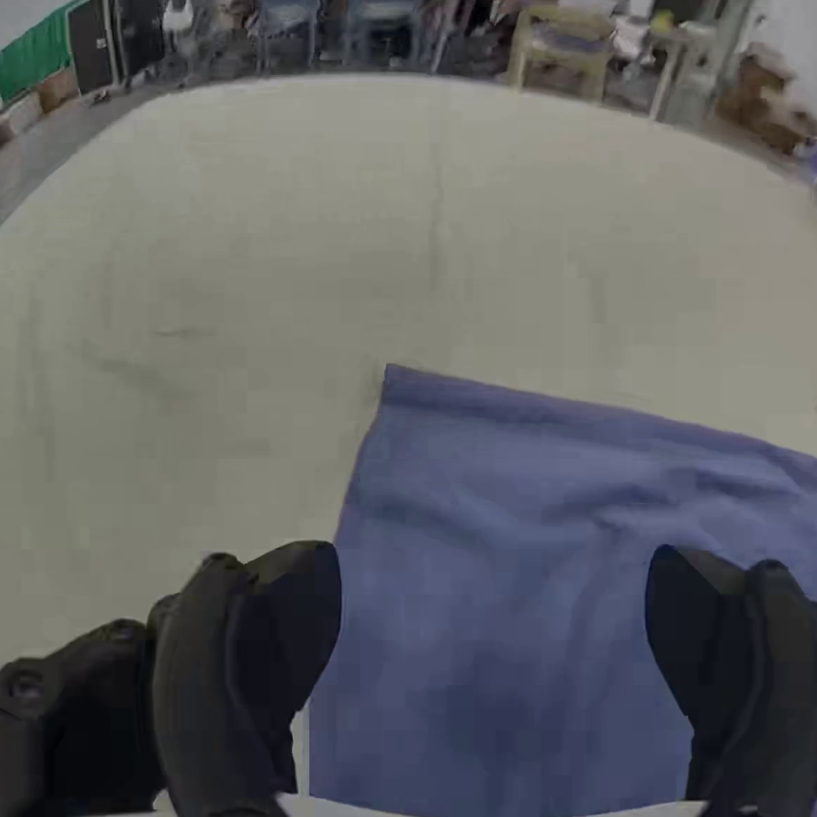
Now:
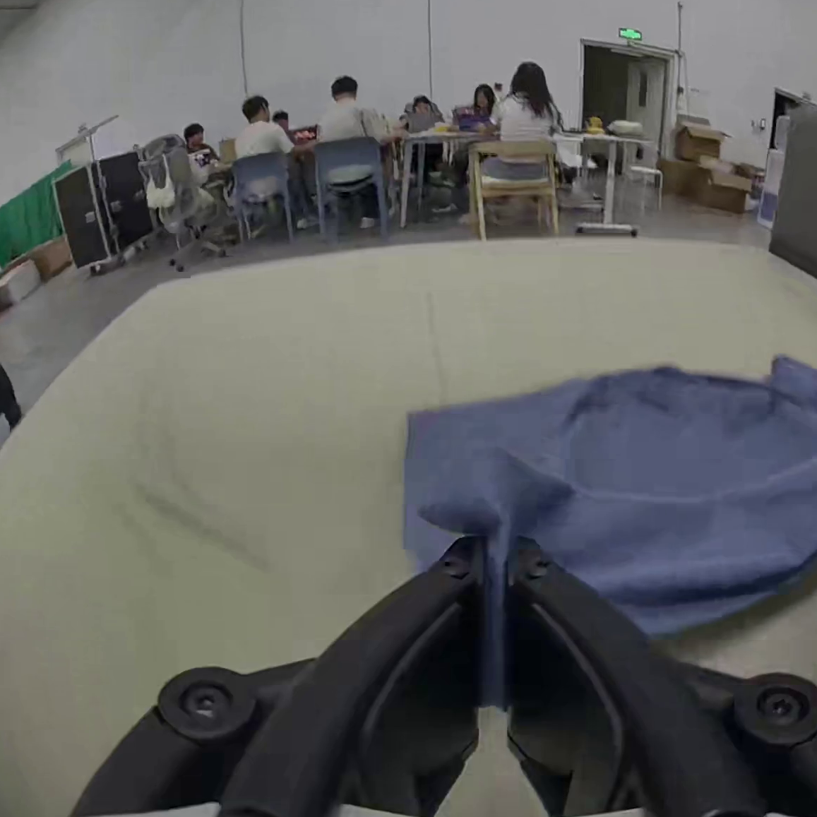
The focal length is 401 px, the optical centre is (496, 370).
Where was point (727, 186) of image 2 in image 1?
[783, 126]
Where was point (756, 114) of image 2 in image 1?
out of view
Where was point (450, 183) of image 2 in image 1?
[493, 40]
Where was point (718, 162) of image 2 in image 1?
[780, 100]
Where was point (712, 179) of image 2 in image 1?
[769, 115]
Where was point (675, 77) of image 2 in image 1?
[759, 4]
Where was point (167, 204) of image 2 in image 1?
[183, 27]
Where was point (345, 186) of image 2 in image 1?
[378, 24]
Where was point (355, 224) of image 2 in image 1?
[381, 63]
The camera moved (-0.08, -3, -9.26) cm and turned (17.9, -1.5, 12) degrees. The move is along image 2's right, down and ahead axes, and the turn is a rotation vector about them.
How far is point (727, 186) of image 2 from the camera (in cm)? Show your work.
In image 1: (783, 126)
Lens distortion: too large to triangulate
Estimated depth ≈ 421.0 cm
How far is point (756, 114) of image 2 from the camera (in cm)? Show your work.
In image 1: out of view, so can't triangulate
Estimated depth ≈ 497.6 cm
